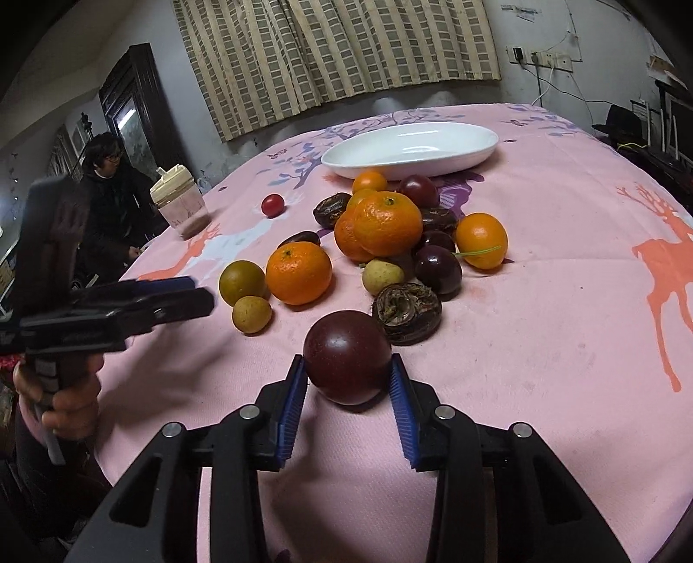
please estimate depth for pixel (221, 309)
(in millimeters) roughly 210 millimeters
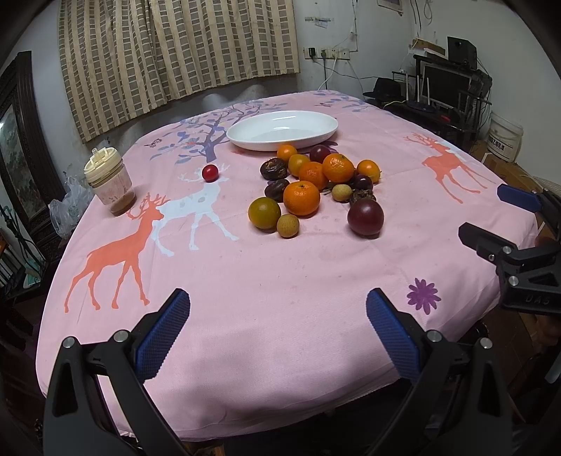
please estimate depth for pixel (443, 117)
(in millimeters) roughly 783 millimeters
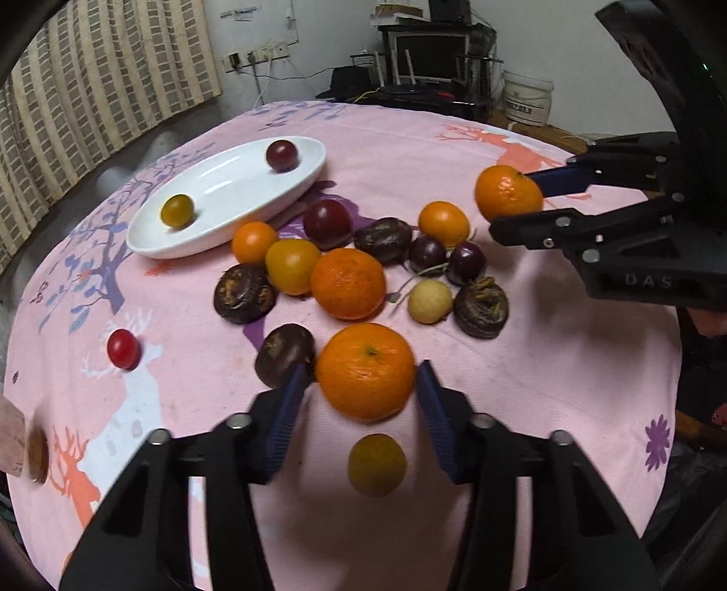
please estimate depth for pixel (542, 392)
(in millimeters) roughly 119 millimeters
